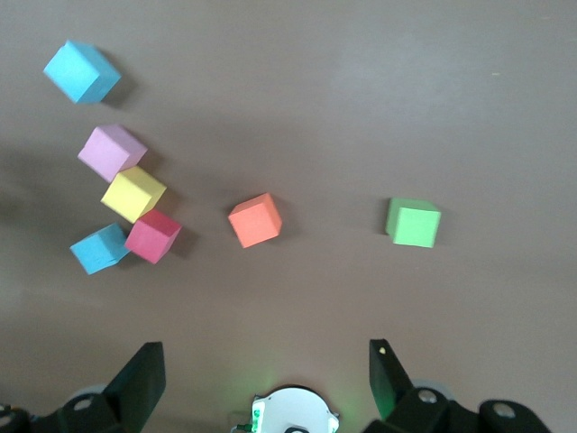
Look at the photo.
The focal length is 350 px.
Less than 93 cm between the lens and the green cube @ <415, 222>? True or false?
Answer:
true
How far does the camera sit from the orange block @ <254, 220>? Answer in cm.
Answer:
55.1
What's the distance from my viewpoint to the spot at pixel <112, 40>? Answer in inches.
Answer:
21.0
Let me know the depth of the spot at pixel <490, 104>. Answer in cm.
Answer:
52.1
